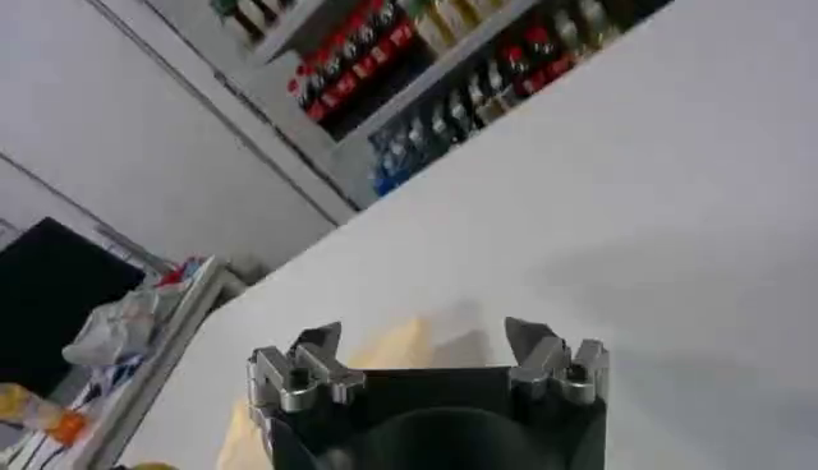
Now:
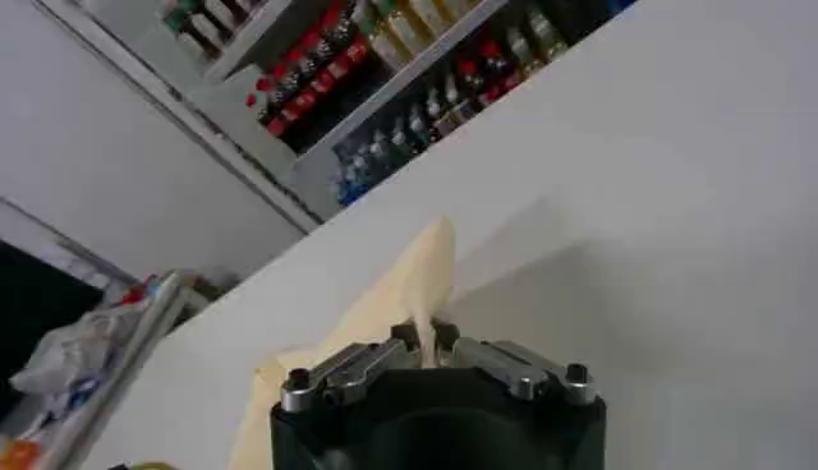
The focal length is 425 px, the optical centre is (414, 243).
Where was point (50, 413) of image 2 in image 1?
[98, 385]
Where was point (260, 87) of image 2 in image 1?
[301, 72]
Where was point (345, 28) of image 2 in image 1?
[390, 13]
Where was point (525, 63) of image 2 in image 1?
[574, 47]
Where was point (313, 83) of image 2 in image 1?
[355, 68]
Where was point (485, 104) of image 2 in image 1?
[529, 91]
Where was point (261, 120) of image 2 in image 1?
[301, 105]
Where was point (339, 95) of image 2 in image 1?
[381, 79]
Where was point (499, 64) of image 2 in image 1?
[546, 49]
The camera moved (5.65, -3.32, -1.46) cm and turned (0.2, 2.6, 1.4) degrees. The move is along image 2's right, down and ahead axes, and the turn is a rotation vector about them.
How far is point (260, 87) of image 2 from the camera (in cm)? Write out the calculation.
In image 1: (301, 72)
Lens distortion: small
Corrected for the turn = (301, 72) rotated by (-0.2, -2.6, -1.4) degrees = (276, 75)
Parallax in x = 276 - 260 = 16 px
Pixels from centre = 276 - 414 = -138 px
Depth = (focal length · move right - pixels from centre · move ahead) / parallax = (425 · 5.65 - (-138) · (-1.46)) / 16 = (2401.25 - 201.48) / 16 = 2199.77 / 16 = 137.5 cm
